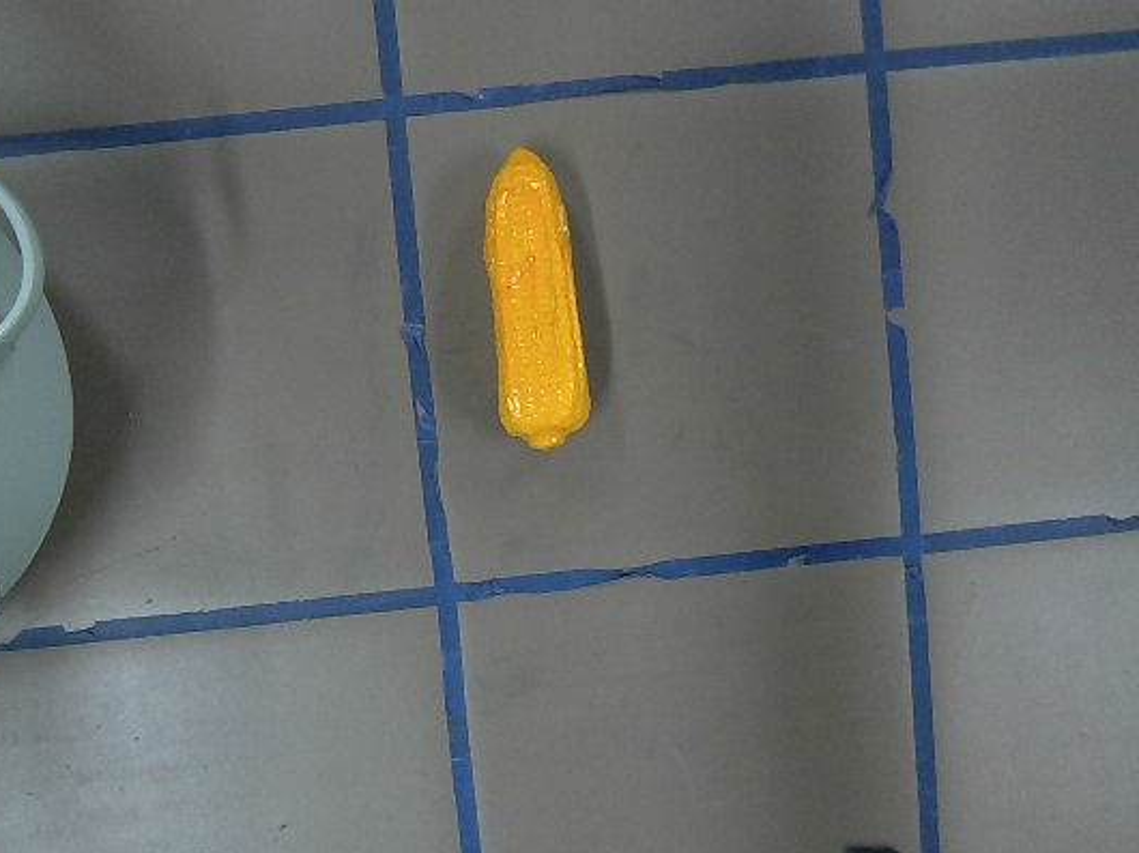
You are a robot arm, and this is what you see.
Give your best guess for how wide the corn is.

The corn: about 3.7 centimetres.

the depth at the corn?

Its depth is about 45.2 centimetres.

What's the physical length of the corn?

I'd say 13.9 centimetres.

